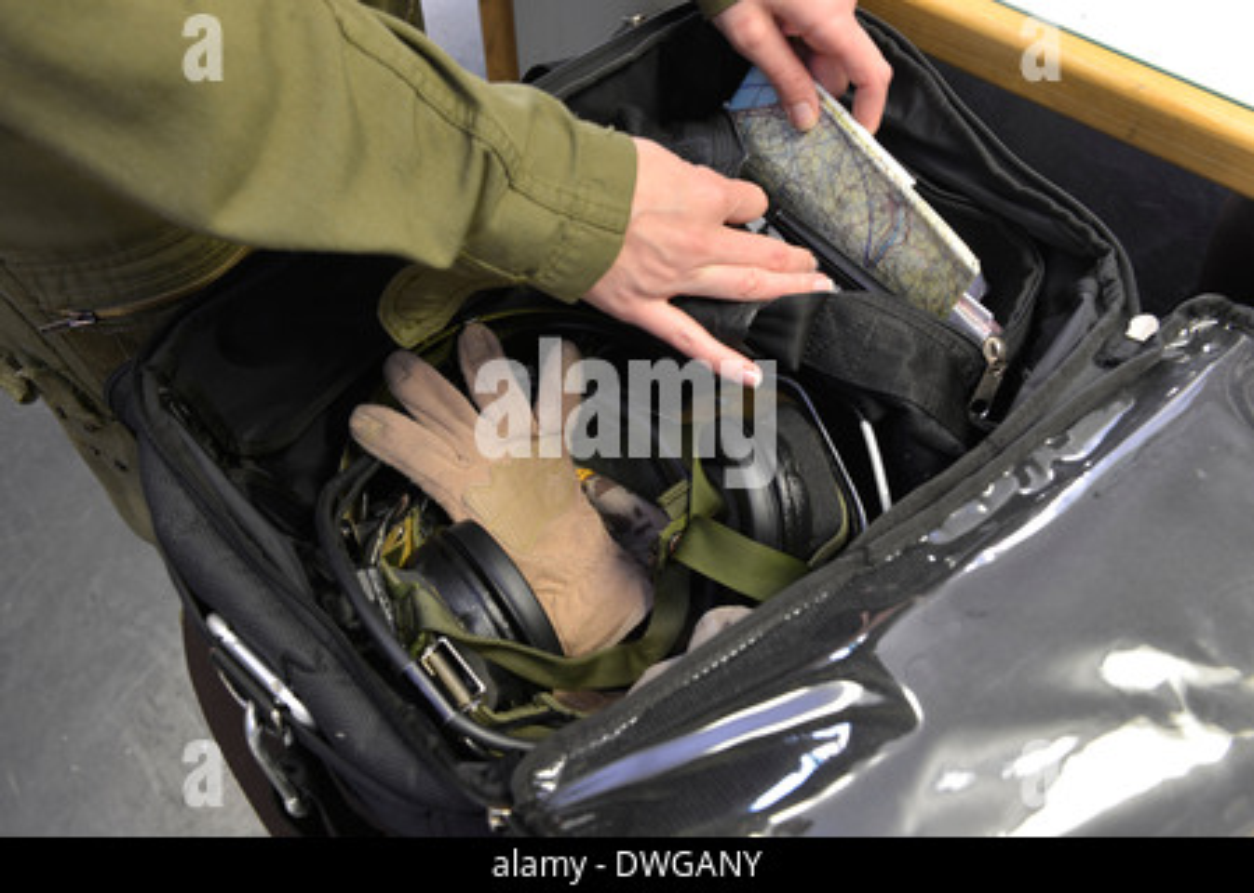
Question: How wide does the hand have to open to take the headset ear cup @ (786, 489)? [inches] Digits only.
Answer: 2.9

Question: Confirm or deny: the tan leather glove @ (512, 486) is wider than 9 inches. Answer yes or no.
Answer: No

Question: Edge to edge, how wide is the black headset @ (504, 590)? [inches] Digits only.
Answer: 8.1

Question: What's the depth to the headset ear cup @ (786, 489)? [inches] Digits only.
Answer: 31.4

